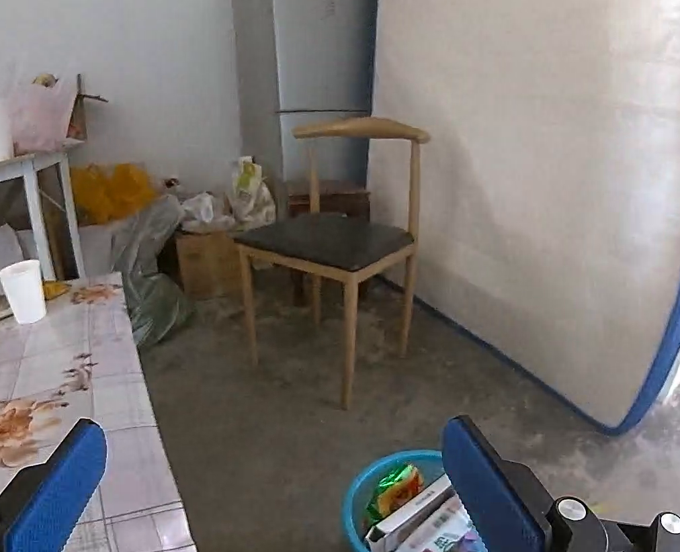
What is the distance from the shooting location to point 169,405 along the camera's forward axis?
95.2 cm

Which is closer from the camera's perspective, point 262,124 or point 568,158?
point 568,158

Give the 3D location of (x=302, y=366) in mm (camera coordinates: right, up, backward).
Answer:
(-105, -262, -1167)

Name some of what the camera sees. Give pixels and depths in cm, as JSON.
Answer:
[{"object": "fridge", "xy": [305, 64], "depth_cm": 167.7}, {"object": "mattress", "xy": [533, 151], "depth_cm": 104.9}, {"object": "cup", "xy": [23, 292], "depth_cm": 41.4}, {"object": "wooden chair", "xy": [332, 245], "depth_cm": 94.8}]

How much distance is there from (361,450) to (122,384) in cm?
67.5

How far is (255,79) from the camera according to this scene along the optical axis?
187.7cm

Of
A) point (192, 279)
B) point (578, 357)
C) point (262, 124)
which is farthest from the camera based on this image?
point (262, 124)

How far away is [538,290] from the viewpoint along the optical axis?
1087mm

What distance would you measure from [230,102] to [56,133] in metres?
1.41

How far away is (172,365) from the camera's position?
3.715 feet

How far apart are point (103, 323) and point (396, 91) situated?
1.52 meters

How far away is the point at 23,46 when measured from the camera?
147.8 cm

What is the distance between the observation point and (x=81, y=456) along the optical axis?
77 millimetres

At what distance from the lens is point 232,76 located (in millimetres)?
2097

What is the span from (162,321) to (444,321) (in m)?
1.00

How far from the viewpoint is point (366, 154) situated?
77.08 inches

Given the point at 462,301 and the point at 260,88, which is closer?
the point at 462,301

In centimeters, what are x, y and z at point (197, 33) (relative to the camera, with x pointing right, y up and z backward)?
(-72.4, 138.0, -191.8)
